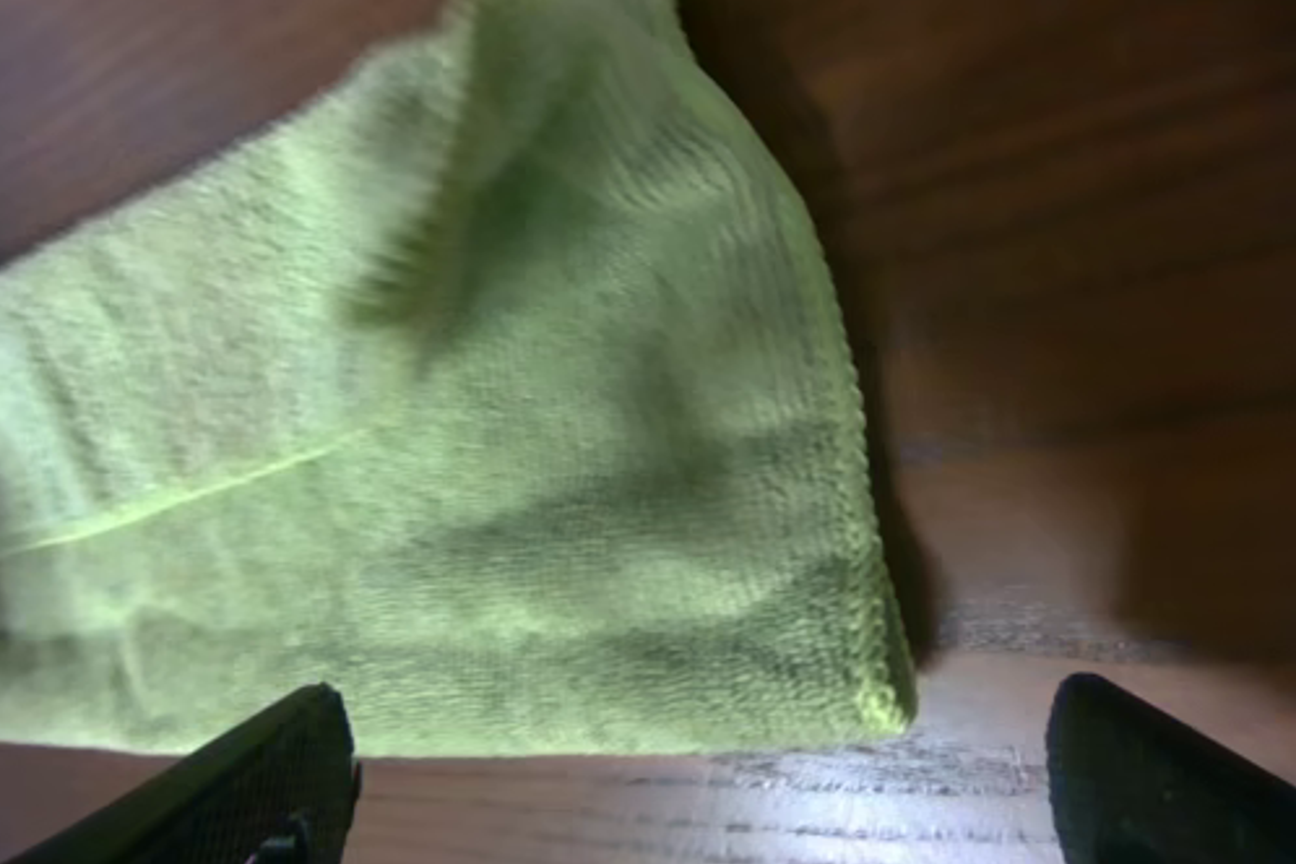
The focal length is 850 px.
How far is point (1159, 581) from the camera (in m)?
0.106
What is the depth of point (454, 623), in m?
0.145
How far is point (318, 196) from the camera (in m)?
0.142
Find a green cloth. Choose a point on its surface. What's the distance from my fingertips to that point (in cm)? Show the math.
Where the fingertips would meet: at (682, 748), depth ≈ 9.5 cm
Green cloth: at (389, 428), depth ≈ 14.8 cm
Forward = object depth - fingertip depth = 14.8 - 9.5 = 5.3 cm
Right of the fingertips ≈ -5.2 cm
Down from the fingertips ≈ -3.7 cm
Straight-line distance = √(forward² + right² + down²) = √(5.3² + (-5.2)² + (-3.7)²) = 8.3 cm
